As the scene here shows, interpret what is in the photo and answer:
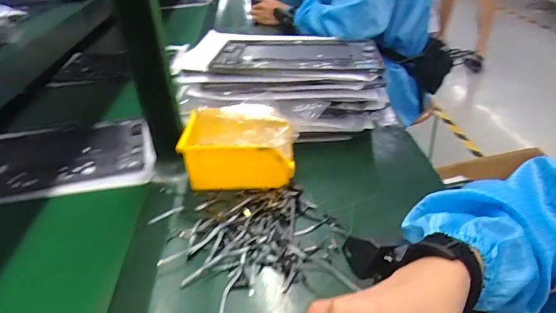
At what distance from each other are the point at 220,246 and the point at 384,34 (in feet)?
2.767

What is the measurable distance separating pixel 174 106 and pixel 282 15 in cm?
67.4

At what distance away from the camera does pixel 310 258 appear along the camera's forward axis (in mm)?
410

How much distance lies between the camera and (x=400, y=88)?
1.151 meters

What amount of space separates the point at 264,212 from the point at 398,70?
0.812 m

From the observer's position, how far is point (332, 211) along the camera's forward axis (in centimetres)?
47.4

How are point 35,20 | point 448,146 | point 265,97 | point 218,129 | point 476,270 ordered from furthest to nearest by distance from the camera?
point 448,146 → point 35,20 → point 265,97 → point 218,129 → point 476,270

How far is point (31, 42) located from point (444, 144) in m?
1.819

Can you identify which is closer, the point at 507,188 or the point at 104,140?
the point at 507,188

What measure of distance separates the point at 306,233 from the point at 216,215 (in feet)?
0.358

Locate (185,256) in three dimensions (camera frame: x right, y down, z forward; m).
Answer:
(-0.098, 0.105, 0.413)

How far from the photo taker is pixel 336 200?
0.500 meters

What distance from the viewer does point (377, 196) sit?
503 millimetres

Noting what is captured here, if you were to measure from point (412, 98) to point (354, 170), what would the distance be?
0.708 meters

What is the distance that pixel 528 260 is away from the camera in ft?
1.001

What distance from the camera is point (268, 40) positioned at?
701 mm

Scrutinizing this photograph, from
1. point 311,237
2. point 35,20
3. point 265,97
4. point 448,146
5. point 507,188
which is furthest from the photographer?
point 448,146

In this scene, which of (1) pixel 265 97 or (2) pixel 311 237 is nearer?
(2) pixel 311 237

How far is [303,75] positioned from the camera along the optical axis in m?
0.558

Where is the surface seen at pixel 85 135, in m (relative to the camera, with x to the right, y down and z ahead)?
(-0.317, -0.034, 0.642)

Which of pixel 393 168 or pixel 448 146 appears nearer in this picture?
pixel 393 168

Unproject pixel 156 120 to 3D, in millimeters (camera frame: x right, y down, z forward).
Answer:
(-169, -50, 541)

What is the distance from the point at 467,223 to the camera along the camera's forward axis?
331mm
